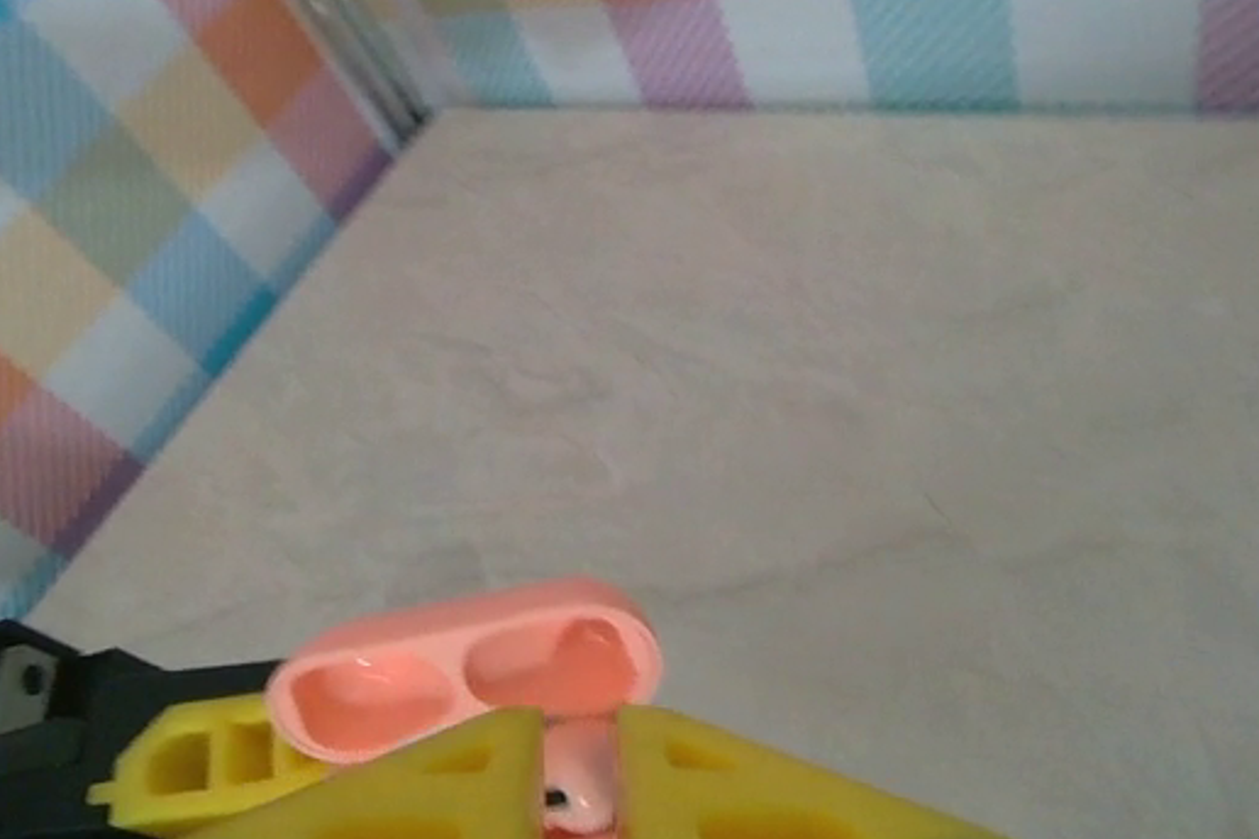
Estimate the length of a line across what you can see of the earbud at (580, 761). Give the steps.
True size ≈ 1.5 cm
Edge pixels: (580, 720), (580, 832)
Size in pixels = 832 − 720 = 112 px
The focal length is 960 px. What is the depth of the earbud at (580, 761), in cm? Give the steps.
Depth = focal length × true size / size in pixels = 960 × 1.5 / 112 = 12.9 cm
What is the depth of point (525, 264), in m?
0.641
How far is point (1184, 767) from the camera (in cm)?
32.0
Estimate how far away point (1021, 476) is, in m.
0.407
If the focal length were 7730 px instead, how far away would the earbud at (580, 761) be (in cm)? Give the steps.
Depth = focal length × true size / size in pixels = 7730 × 1.5 / 112 = 103.5 cm
